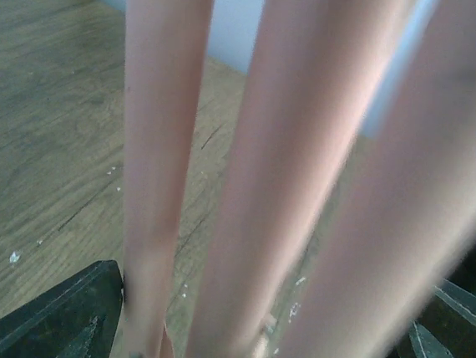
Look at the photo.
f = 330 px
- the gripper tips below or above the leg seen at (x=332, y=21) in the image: below
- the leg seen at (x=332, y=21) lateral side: right
